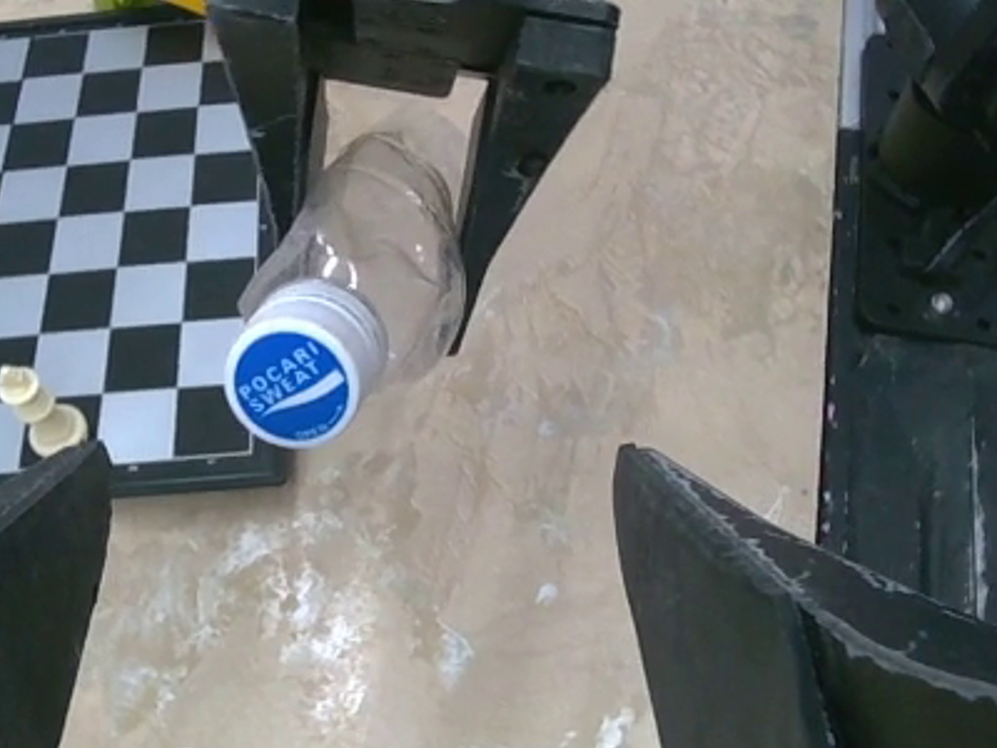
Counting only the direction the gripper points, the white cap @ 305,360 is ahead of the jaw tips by 45 mm.
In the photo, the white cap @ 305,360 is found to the left of the gripper.
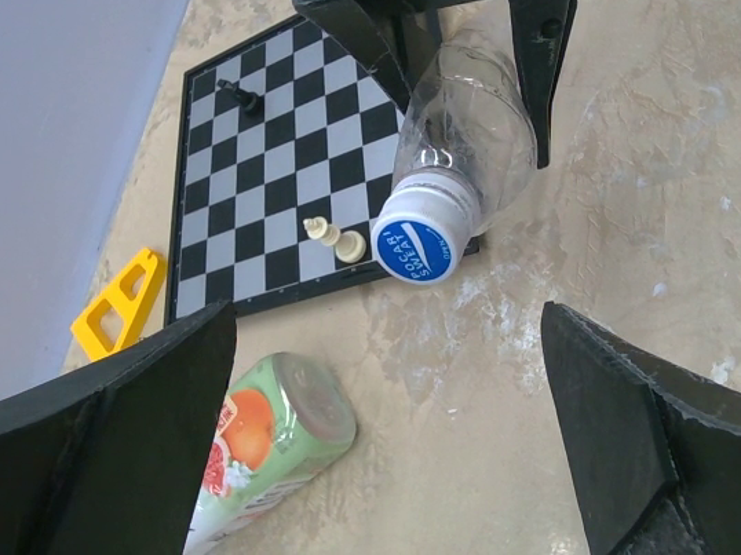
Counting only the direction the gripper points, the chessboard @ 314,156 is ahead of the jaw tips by 295 mm.
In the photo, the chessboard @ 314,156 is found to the left of the gripper.
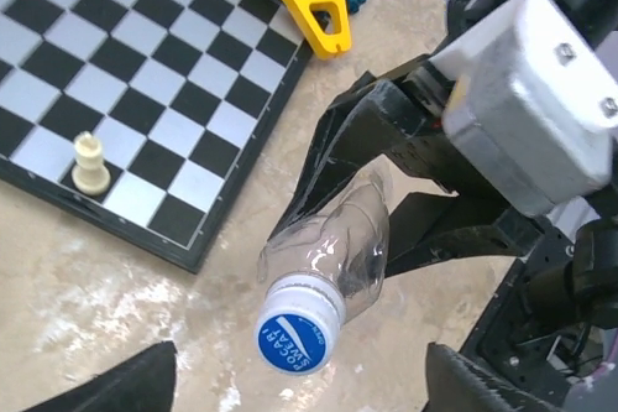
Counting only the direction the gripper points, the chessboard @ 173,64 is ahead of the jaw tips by 338 mm.
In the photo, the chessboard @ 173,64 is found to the left of the gripper.
